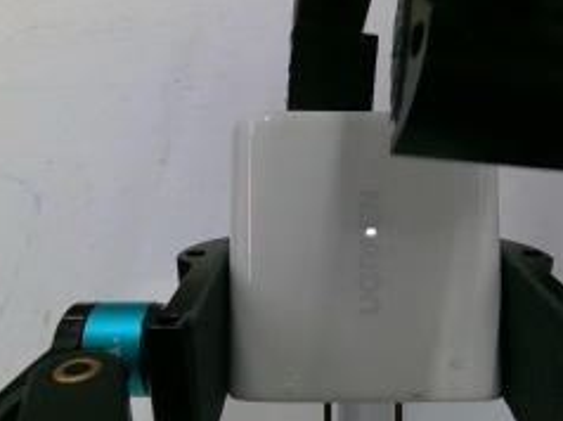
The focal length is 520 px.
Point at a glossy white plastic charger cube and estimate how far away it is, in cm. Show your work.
Position in the image: (365, 240)
Opposite edges: (364, 114), (364, 400)
Apparent span = 400 - 114 = 286 px
Real span ≈ 4.4 cm
Depth = focal length * real span / apparent span = 520 * 4.4 / 286 = 8.0 cm
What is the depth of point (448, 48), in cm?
5.9
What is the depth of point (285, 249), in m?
0.078
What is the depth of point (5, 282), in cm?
25.6
